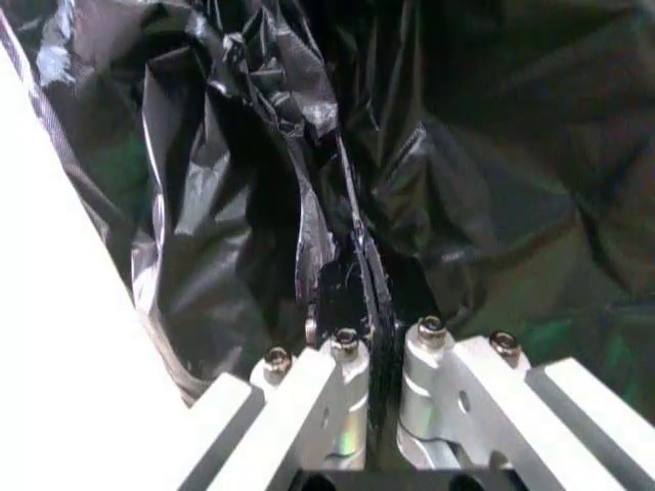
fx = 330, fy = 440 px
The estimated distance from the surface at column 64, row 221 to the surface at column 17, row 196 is 4.6 cm.
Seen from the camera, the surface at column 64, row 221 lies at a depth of 27.0 cm.
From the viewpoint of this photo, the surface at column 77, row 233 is 27.1 cm away.
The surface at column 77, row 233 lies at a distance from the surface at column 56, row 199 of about 2.4 cm.
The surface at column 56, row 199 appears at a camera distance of 26.5 cm.
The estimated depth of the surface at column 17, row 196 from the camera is 27.5 cm.
